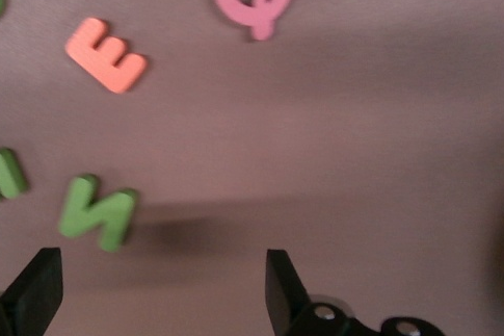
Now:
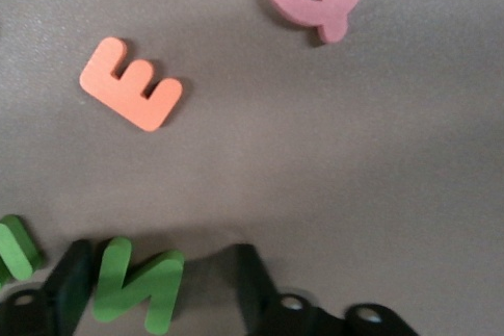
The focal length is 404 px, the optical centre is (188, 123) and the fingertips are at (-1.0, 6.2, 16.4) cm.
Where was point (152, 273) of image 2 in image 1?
[109, 203]
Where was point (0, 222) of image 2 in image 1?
out of view
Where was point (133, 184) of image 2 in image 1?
[101, 133]
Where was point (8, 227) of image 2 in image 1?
[2, 156]
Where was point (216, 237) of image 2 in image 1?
[163, 182]
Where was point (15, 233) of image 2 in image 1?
[6, 162]
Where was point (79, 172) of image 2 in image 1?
[60, 119]
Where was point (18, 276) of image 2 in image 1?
[6, 194]
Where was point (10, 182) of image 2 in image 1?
[6, 122]
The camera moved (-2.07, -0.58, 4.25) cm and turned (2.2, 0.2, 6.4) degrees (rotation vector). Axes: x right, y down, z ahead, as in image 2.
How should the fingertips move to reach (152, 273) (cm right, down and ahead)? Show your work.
In image 1: (109, 203)
Lens distortion: small
Without the rotation = (109, 203) rotated by (-2.2, -0.2, -6.4) degrees = (117, 228)
Parallax in y = 228 - 273 = -45 px
Pixels from centre = 228 - 123 = 105 px
Depth = (focal length * move down - pixels from centre * move ahead) / parallax = (404 * (-0.58) - 105 * 4.25) / (-45) = (-234.32 - 446.25) / (-45) = -680.57 / (-45) = 15.1 cm
Right of the camera = (x - centre x) * depth / focal length = (152 - 188) * 15.1 / 404 = -1.3 cm
Down from the camera = (y - centre y) * depth / focal length = (273 - 123) * 15.1 / 404 = 5.6 cm
Offset = (right, down, depth) - fingertips = (-1.3, 5.6, 15.1) - (-1.0, 6.2, 16.4) = (-0.3, -0.6, -1.3) cm
Between the fingers? yes
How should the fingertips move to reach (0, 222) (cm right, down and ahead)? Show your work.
In image 1: out of view, so can't triangulate
Estimated depth ≈ 14.7 cm
Right of the camera = (x - centre x) * depth / focal length = (0 - 188) * 14.7 / 404 = -6.8 cm
Down from the camera = (y - centre y) * depth / focal length = (222 - 123) * 14.7 / 404 = 3.6 cm
Offset = (right, down, depth) - fingertips = (-6.8, 3.6, 14.7) - (-1.0, 6.2, 16.4) = (-5.8, -2.6, -1.7) cm
Between the fingers? no
